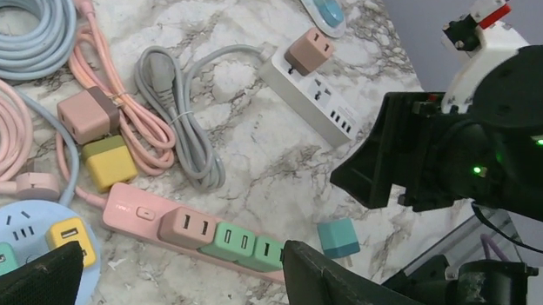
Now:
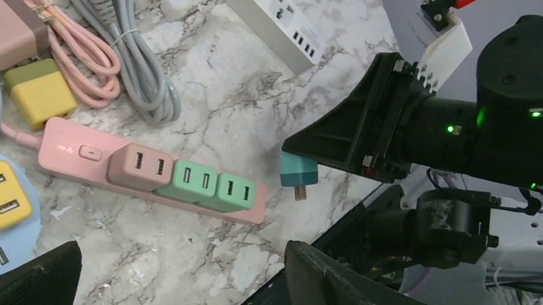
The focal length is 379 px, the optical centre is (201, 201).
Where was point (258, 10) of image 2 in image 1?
[297, 93]
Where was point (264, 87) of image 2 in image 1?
[303, 159]
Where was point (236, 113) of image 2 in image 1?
[276, 182]
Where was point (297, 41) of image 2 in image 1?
[334, 119]
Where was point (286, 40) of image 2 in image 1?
[324, 118]
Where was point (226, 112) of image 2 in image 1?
[267, 181]
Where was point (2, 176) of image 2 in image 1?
[75, 230]
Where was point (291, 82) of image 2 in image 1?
[329, 154]
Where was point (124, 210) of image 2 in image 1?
[171, 265]
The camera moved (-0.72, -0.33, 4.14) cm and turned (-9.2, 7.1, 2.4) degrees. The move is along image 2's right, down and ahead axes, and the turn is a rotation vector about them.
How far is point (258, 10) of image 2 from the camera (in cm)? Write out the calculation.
Same point in image 1: (297, 93)
Lens distortion: small
With the camera's turn undone = (297, 93) rotated by (9.2, -7.1, -2.4) degrees = (247, 24)
Disparity in y = 24 - 10 = 14 px
Pixels from centre = 24 - 201 = -177 px
Depth = (focal length × move down - pixels from centre × move ahead) / disparity = (379 × (-0.33) - (-177) × 4.14) / 14 = (-125.07 - (-732.78)) / 14 = 607.71 / 14 = 43.4 cm
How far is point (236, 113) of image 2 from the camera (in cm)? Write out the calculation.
Same point in image 1: (276, 182)
Lens distortion: small
With the camera's turn undone = (276, 182) rotated by (9.2, -7.1, -2.4) degrees = (227, 119)
Disparity in x = 227 - 236 = -9 px, too small to triangulate
Depth ≈ 43.2 cm
